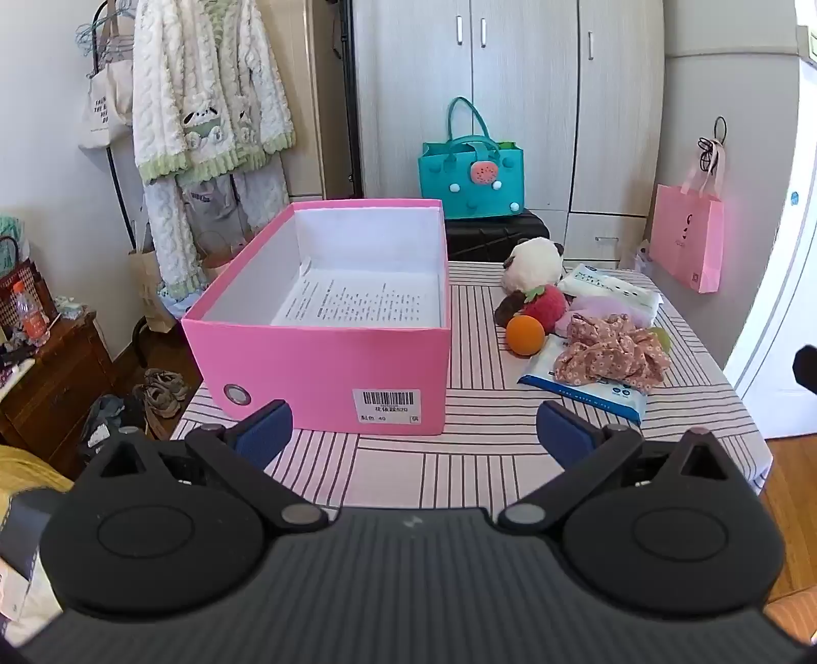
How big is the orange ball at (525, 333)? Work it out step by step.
Actual size ~ 4.1 cm
Endpoints: (525, 315), (525, 356)
Apparent size = 356 - 315 = 41 px
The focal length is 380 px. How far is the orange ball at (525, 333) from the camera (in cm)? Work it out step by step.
Depth = focal length * actual size / apparent size = 380 * 4.1 / 41 = 38.0 cm
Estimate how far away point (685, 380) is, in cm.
33.8
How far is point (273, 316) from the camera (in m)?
0.439
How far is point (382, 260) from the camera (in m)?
0.521
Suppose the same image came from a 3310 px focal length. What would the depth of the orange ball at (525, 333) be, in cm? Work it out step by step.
Depth = focal length * actual size / apparent size = 3310 * 4.1 / 41 = 331.0 cm
